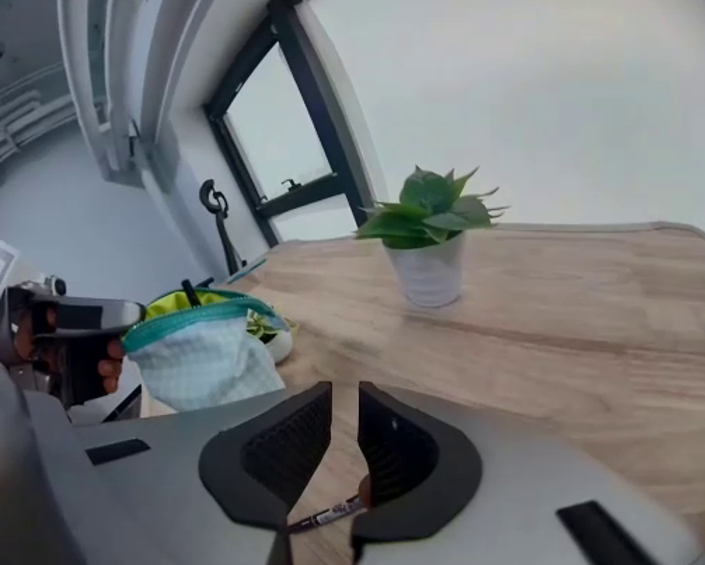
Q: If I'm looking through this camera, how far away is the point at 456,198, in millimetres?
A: It's roughly 207 mm from the lens.
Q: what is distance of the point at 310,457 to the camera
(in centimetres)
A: About 8.1 cm from the camera.
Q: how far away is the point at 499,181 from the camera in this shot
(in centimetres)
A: I'd say 59.9 cm.
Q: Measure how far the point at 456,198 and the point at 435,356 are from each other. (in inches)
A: Looks like 6.7 in.
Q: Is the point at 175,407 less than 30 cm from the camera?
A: yep
